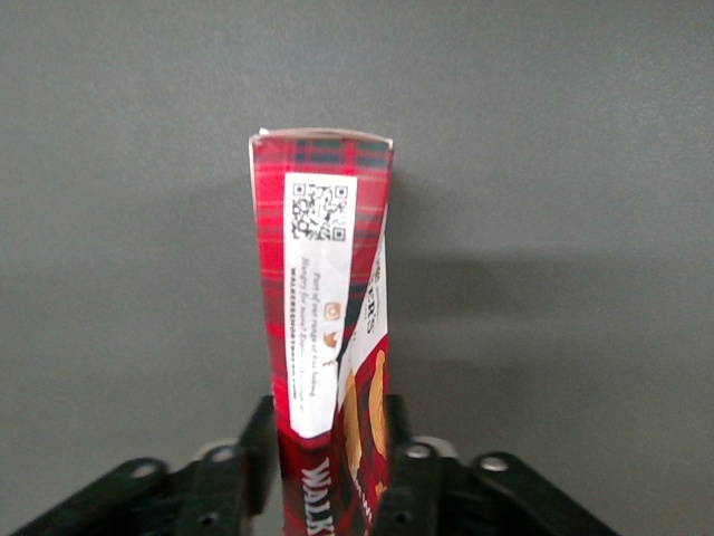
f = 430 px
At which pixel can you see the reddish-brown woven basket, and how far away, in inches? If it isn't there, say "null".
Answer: null
